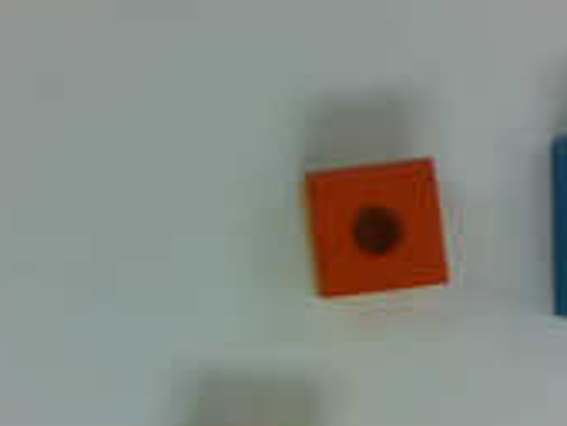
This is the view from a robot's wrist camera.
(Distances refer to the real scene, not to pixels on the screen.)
Point (380,410) and point (38,249) sit about 12.9 cm from each other.
Going straight from point (263,95) to point (21,162) covers 8.5 cm.
The range from the camera to point (249,15) is 35.3 cm.
